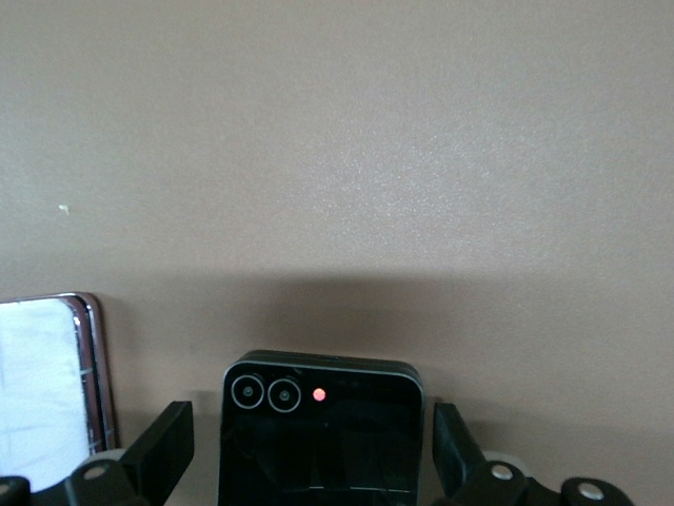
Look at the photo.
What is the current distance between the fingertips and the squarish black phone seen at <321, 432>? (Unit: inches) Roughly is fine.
Roughly 1 inch
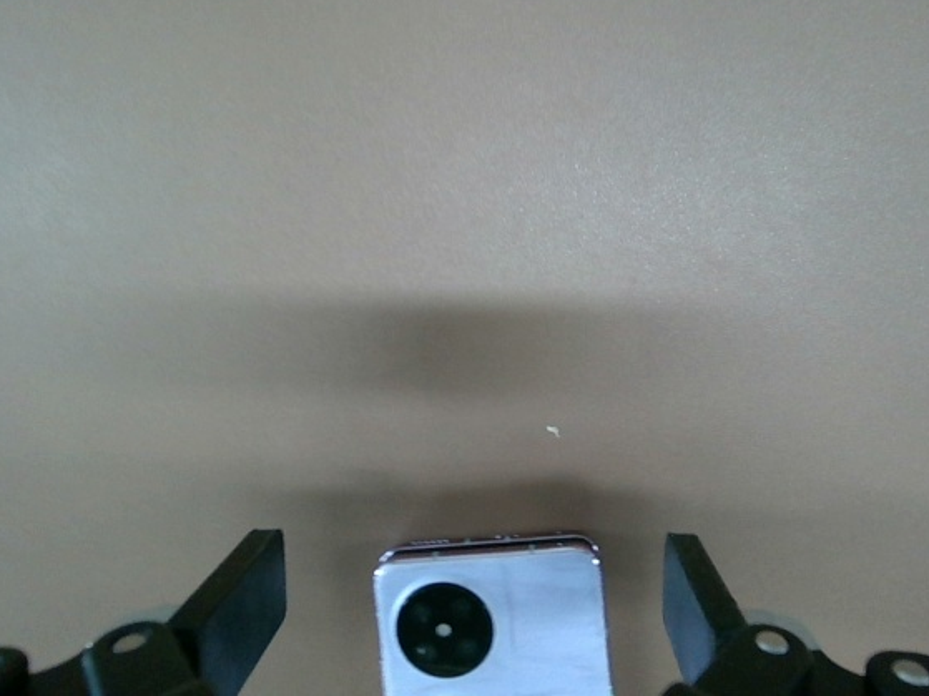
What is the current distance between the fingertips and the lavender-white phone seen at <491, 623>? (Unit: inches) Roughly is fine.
Roughly 2 inches
